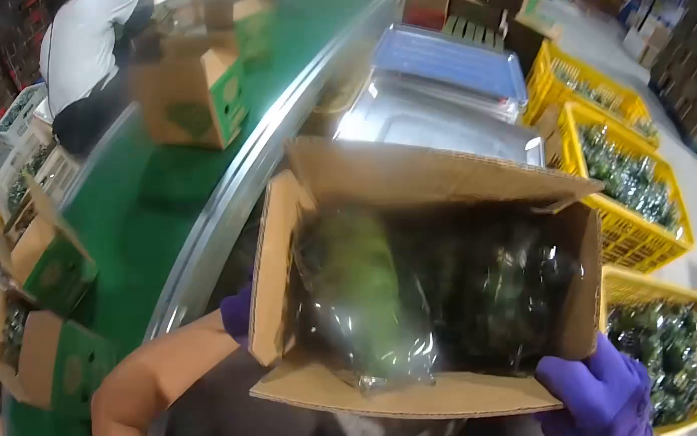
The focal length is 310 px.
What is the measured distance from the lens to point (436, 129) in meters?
0.489

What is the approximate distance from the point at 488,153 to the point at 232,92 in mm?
445

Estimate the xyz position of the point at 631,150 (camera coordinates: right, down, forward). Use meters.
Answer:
(1.070, -0.286, 0.795)

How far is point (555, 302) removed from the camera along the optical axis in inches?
6.37

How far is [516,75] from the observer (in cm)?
57.2

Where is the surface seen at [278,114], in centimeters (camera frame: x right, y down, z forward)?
(-14.0, -20.1, 57.2)

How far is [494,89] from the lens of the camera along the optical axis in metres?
0.541

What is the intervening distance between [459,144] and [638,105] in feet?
4.722

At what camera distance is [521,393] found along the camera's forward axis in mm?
139

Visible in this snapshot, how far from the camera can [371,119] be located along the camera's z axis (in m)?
0.506

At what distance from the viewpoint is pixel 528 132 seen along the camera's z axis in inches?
19.95

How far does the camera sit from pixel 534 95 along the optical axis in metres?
1.027

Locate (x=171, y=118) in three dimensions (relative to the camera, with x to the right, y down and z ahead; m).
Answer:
(-0.327, -0.181, 0.478)

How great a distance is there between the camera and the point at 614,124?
2.524ft
